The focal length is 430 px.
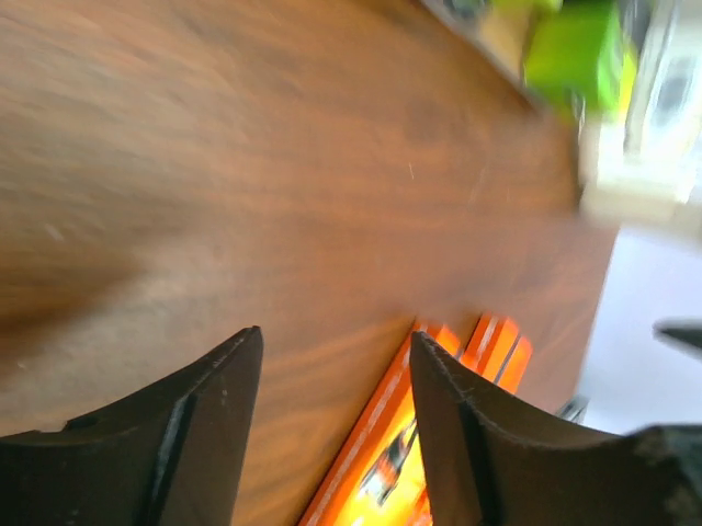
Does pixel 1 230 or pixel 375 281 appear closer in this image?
pixel 1 230

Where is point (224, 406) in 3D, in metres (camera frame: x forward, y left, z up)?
(0.104, 0.033, -0.034)

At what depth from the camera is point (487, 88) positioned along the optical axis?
31.6 cm

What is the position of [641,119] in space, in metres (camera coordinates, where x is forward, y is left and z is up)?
(0.405, -0.272, 0.141)

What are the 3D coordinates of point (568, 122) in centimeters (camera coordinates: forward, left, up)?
(44.8, -22.2, 15.3)

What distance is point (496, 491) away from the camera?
2.41 inches

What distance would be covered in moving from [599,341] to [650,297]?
120 millimetres

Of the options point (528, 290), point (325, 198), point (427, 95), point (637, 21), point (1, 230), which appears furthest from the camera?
point (528, 290)

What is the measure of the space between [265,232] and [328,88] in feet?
0.26

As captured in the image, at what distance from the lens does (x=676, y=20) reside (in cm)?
35.9

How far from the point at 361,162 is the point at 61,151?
14.2 centimetres

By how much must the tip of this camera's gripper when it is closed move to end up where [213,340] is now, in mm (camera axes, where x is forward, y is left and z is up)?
(48, 58, -10)

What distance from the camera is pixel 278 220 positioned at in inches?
8.16

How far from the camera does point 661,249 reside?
725 mm

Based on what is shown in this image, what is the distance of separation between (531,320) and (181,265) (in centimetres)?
43.9

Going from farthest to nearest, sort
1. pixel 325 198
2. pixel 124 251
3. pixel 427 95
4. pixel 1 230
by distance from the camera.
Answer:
pixel 427 95 > pixel 325 198 > pixel 124 251 > pixel 1 230

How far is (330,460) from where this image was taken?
0.28 meters

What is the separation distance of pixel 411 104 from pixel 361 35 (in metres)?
0.06

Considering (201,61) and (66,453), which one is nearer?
(66,453)

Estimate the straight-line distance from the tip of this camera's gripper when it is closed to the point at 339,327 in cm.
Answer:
11.0

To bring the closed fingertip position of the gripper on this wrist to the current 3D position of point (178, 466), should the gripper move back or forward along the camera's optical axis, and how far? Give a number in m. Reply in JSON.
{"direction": "back", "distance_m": 0.071}

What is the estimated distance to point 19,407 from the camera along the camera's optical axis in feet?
0.48

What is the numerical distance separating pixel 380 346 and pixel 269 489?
4.35 inches

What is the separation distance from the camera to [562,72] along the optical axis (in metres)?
0.30

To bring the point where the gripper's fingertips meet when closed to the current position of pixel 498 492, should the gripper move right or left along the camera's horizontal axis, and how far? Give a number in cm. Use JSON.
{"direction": "right", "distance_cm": 2.8}

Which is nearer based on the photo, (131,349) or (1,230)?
(1,230)

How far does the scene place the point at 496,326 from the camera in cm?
38.7
